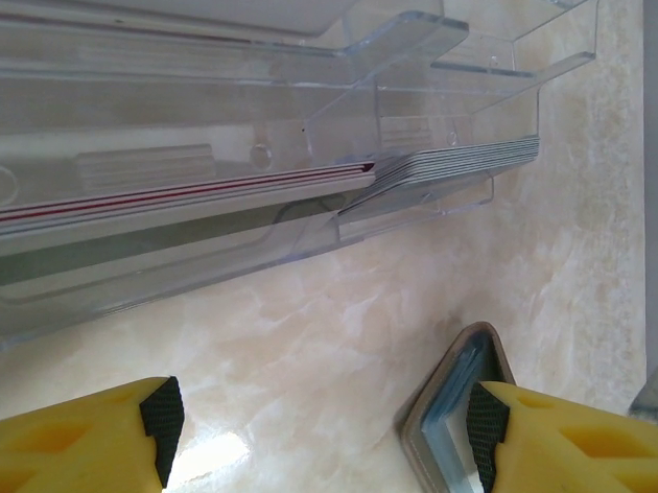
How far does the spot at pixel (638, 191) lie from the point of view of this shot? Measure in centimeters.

47.9 cm

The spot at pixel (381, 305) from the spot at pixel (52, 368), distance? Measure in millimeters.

127 mm

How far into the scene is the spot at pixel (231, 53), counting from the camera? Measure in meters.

0.137 m

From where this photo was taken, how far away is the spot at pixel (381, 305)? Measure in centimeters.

18.7 cm

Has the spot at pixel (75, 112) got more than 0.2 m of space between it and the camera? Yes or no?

No

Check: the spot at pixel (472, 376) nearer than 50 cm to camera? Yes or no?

Yes

